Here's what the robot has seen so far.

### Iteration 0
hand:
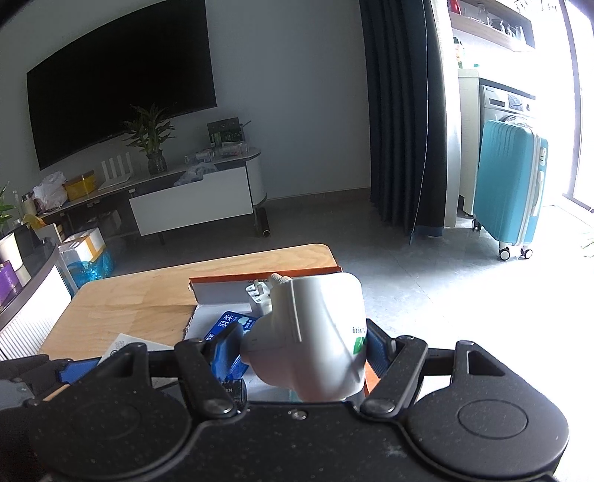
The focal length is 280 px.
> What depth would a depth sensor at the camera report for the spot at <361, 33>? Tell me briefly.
About 114.1cm from the camera.
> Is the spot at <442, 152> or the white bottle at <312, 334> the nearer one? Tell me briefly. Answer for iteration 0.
The white bottle at <312, 334> is closer to the camera.

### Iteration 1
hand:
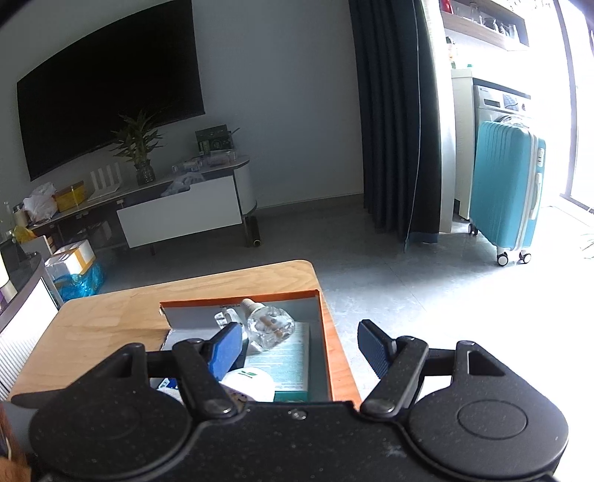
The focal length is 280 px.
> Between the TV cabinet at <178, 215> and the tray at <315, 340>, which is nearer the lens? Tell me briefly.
The tray is nearer the lens.
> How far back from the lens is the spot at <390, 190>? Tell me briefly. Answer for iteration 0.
About 131.0cm from the camera.
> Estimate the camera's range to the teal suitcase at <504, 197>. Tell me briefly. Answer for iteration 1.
About 88.0cm from the camera.
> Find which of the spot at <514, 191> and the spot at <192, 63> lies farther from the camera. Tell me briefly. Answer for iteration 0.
The farther one is the spot at <192, 63>.
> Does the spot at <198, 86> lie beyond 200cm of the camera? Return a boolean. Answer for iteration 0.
false
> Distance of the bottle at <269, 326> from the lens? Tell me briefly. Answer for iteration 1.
I'd say 28.6cm.
